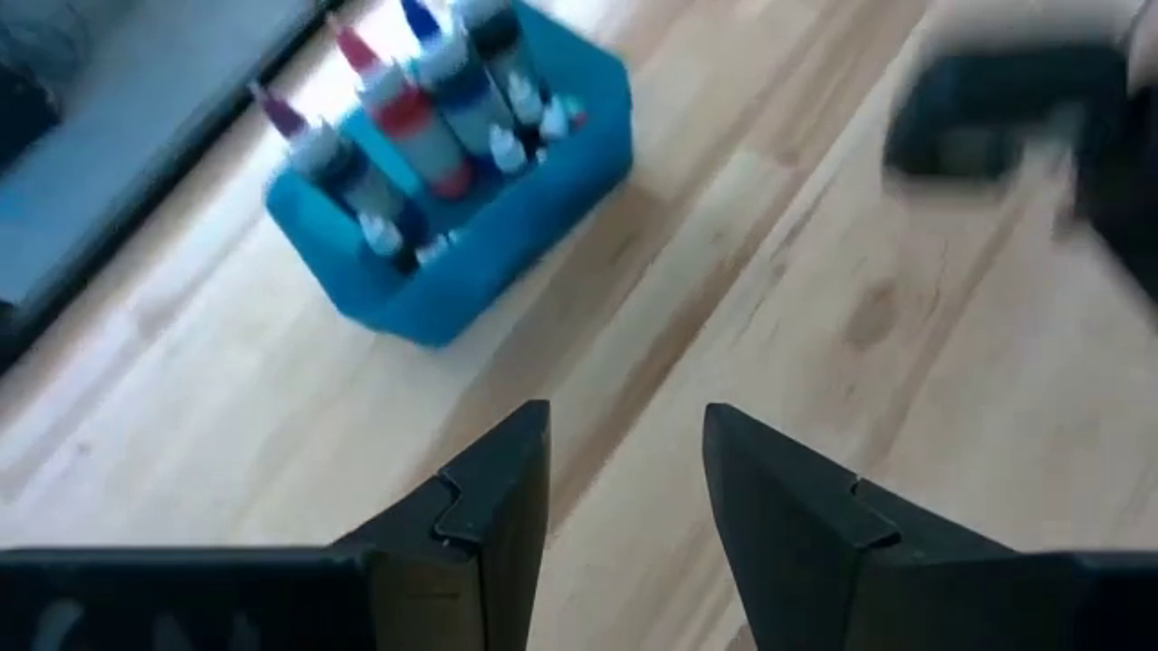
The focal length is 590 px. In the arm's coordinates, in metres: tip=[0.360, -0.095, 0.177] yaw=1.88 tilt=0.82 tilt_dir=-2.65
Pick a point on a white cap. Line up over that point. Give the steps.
White cap: pixel (525, 96)
Spot straight below the gripper: (684, 539)
Offset right in the image ≈ -0.068 m
Offset up in the image ≈ 0.232 m
Image right, in the arm's axes = (cos(yaw), sin(yaw)) = (cos(1.88), sin(1.88)) = (-0.304, 0.953)
Image up, in the arm's axes = (-sin(yaw), cos(yaw)) = (-0.953, -0.304)
Move = offset right · image right + offset up · image up = -0.068 · (-0.304, 0.953) + 0.232 · (-0.953, -0.304) = (-0.200, -0.135) m
New position = tip + move = (0.360, -0.095) + (-0.200, -0.135) = (0.160, -0.230) m
Distance to move = √((-0.200)² + (-0.135)²) = 0.241 m
Already lined up (within 0.02 m)? 0.241 ≥ 0.02, so no
